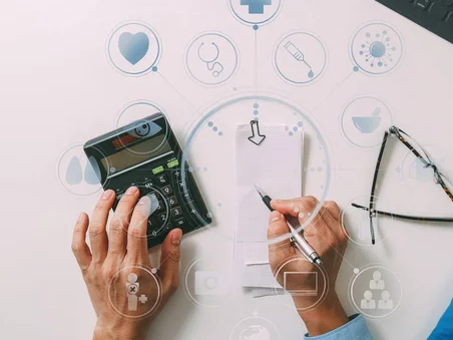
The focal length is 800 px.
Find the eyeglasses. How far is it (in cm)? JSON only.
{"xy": [425, 165], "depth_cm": 94.7}
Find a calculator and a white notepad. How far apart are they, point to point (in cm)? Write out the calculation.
Calculator: at (150, 175), depth: about 93.0 cm
White notepad: at (270, 179), depth: about 93.6 cm
Difference across the image: about 13.8 cm
Depth difference = 93.6 - 93.0 = 0.6 cm
Distance = sqrt(difference across the image^2 + depth difference^2) = sqrt(13.8^2 + 0.6^2) = 13.8 cm
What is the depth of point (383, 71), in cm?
95.2
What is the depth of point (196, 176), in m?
0.942
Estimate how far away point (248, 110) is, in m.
0.946
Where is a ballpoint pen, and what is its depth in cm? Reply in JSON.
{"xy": [294, 233], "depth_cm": 92.6}
